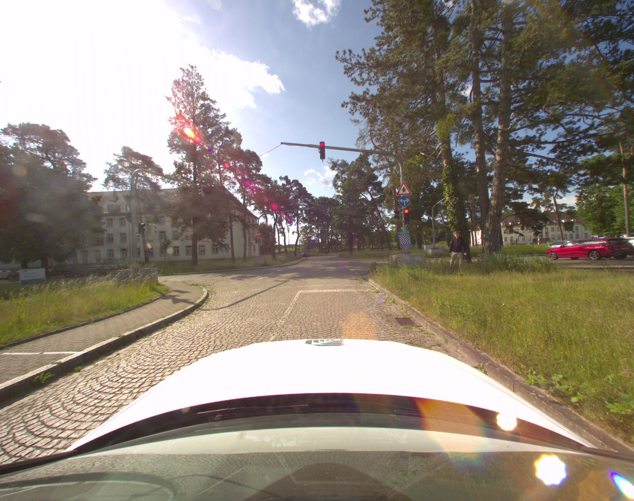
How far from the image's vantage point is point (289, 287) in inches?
398

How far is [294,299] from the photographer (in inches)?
299

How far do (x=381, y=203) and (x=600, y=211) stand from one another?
273 feet

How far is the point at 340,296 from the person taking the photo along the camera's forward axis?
793 cm

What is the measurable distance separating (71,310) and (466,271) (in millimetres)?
12775

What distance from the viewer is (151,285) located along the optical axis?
1048 centimetres

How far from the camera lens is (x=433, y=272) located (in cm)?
998

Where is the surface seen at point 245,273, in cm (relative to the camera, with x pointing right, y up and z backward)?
(-605, -197, -1902)

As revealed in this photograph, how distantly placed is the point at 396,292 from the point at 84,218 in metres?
35.8

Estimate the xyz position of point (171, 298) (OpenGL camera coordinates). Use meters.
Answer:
(-5.74, -1.86, -9.06)

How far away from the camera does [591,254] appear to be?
1571 centimetres

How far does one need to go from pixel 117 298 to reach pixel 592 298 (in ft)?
38.9

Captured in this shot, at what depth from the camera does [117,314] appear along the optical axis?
6.42 metres

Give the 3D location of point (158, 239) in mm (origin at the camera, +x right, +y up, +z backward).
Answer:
(-36508, 2078, -53095)

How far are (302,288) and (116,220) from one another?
63.2 metres

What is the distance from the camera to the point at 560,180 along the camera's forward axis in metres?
12.7

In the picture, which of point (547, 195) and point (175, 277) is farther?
point (547, 195)

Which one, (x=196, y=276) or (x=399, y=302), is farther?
(x=196, y=276)

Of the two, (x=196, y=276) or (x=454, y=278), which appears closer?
(x=454, y=278)

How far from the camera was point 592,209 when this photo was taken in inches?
3011

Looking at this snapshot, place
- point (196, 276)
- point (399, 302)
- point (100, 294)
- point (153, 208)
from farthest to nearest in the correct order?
1. point (153, 208)
2. point (196, 276)
3. point (100, 294)
4. point (399, 302)

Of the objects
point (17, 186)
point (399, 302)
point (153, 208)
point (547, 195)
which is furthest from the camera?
point (547, 195)

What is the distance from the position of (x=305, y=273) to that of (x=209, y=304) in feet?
30.0
